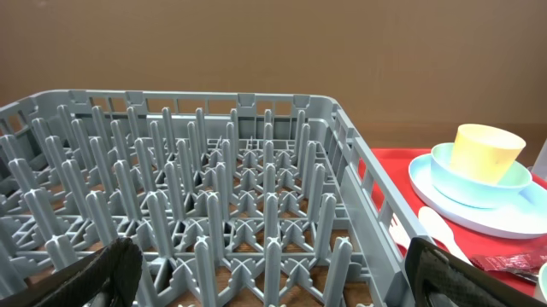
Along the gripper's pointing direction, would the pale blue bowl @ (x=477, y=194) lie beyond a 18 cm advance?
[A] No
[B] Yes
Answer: B
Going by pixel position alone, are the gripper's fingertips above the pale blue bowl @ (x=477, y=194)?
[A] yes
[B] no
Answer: B
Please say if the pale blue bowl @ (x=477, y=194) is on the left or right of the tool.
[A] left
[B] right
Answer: B
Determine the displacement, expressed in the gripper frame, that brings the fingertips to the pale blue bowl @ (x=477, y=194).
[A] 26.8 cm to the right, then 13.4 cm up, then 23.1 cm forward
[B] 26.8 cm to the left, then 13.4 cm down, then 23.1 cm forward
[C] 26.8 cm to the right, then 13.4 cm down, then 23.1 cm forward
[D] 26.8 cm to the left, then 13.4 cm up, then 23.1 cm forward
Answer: C
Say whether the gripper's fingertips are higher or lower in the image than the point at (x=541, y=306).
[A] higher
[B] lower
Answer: A
